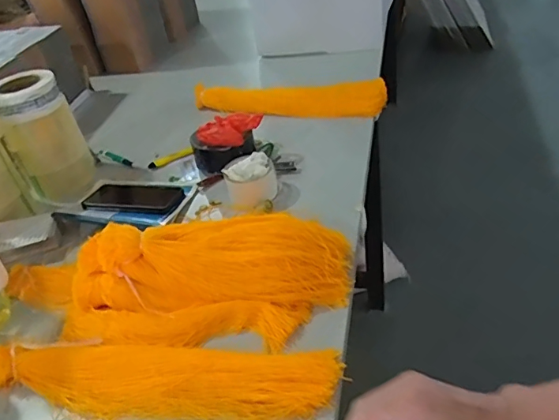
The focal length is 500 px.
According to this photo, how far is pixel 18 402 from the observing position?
0.59 meters

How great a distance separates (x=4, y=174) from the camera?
2.707ft

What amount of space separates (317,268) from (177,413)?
23.6 centimetres

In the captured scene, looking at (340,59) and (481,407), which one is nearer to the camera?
(481,407)

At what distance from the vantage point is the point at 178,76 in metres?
1.31

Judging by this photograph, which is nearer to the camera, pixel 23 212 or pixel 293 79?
pixel 23 212

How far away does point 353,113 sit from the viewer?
0.99 m

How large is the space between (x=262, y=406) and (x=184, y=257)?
0.21m

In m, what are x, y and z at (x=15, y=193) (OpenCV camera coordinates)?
(-0.449, -0.029, 0.845)

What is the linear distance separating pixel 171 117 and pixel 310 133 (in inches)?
20.42

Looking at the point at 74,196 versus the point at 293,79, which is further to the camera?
the point at 293,79

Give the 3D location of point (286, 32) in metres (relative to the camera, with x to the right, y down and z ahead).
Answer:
(0.020, -0.519, 1.453)

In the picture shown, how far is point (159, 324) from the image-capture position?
617 mm

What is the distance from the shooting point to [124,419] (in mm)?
541

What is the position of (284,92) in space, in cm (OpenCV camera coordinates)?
(1.1, -24.9, 105.3)

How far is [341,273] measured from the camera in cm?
64.8

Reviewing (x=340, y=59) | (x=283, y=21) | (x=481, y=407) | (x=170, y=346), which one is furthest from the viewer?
(x=283, y=21)

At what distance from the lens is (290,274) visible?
622mm

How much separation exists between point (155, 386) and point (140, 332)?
0.08 metres

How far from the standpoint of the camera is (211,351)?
1.876 feet

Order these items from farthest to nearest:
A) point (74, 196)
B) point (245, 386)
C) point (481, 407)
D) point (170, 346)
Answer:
point (74, 196) > point (170, 346) > point (245, 386) > point (481, 407)

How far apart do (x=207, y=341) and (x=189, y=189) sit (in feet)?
1.10

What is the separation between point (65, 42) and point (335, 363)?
104.8 cm
